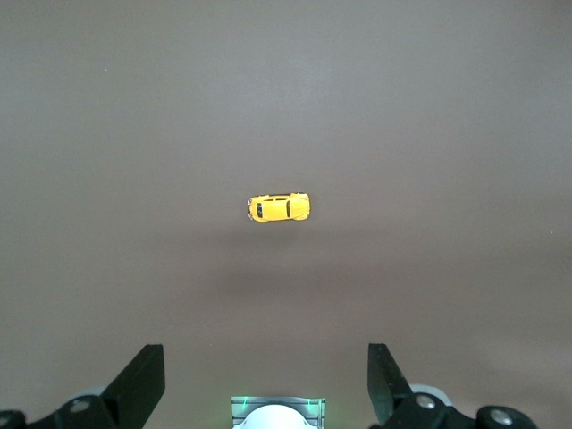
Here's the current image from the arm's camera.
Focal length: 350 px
Pixel 298,52 appears at a camera distance of 57 cm.
Checking pixel 407,45 against pixel 373,365, the farther from the camera turns out to be pixel 407,45.
The depth at pixel 413,151 is 61 cm.
Pixel 498,47 lies at roughly 57 cm from the camera.
From where the picture was taken, pixel 43,387 is about 71 cm away.
Along the camera's viewing axis, pixel 373,241 is 64 cm out.
